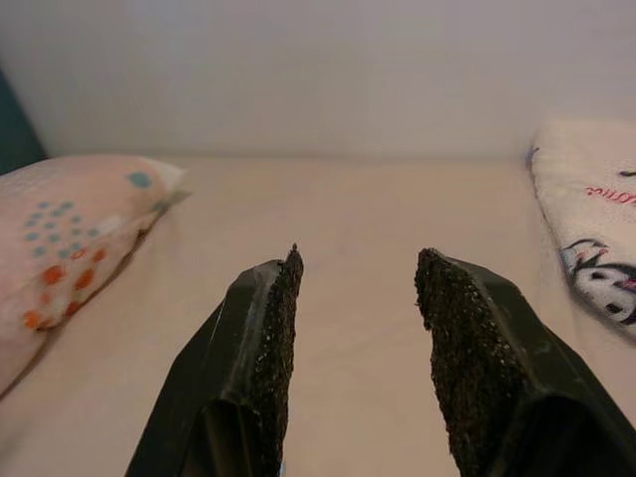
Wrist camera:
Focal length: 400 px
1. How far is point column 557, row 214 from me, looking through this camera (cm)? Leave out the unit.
68.0
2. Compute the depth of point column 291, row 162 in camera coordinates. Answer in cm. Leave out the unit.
97.5
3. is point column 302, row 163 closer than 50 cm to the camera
no
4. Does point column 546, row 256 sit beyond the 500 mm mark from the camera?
yes
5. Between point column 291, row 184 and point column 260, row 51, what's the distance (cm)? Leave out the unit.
29.8
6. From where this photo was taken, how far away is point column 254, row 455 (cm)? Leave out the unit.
6.4
